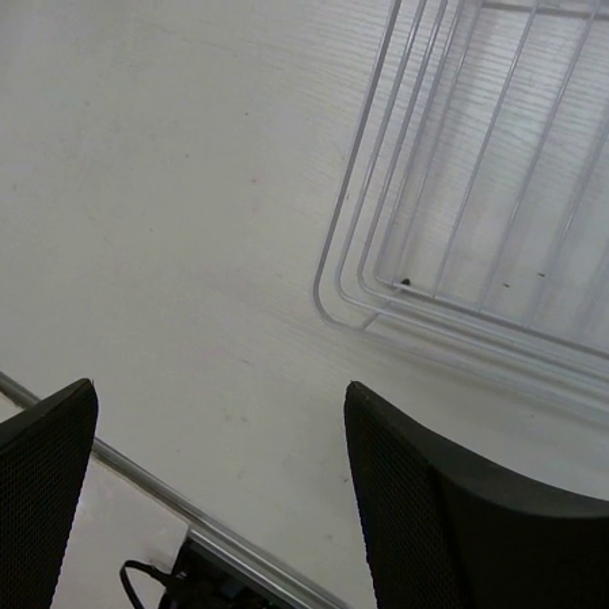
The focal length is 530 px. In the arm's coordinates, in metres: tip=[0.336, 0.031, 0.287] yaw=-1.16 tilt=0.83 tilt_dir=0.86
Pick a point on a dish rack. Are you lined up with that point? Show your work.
Dish rack: at (501, 244)
Going straight down, the gripper lands at: (387, 307)
Gap right in the image ≈ 0.068 m
Gap up in the image ≈ 0.043 m
Image right, in the arm's axes = (cos(yaw), sin(yaw)) = (cos(-1.16), sin(-1.16)) = (0.399, -0.917)
Image up, in the arm's axes = (-sin(yaw), cos(yaw)) = (0.917, 0.399)
Move = gap right * image right + gap up * image up = 0.068 * (0.399, -0.917) + 0.043 * (0.917, 0.399) = (0.067, -0.045) m
Goal = tip + move = (0.336, 0.031) + (0.067, -0.045) = (0.403, -0.014) m
Distance to move = sqrt(0.067^2 + (-0.045)^2) = 0.081 m
Lined up (within 0.02 m)? 0.081 >= 0.02, so no
